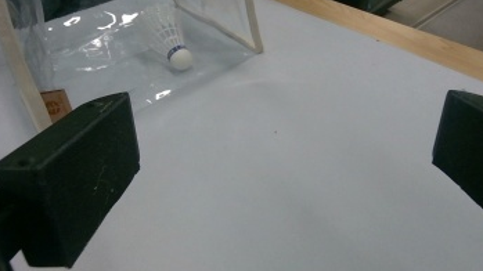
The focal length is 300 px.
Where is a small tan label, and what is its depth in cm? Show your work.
Location: (56, 107)
Opposite edges: (47, 107), (67, 99)
Size in pixels = sqrt((67 - 47)^2 + (107 - 99)^2) = 22 px
Physical size ≈ 1.7 cm
Depth = focal length * physical size / size in pixels = 300 * 1.7 / 22 = 23.2 cm
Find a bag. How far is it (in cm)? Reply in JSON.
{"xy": [111, 18], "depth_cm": 47.2}
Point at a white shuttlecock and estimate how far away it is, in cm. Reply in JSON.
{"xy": [172, 36], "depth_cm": 35.8}
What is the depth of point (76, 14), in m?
0.473
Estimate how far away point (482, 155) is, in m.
0.076
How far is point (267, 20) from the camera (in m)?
0.444
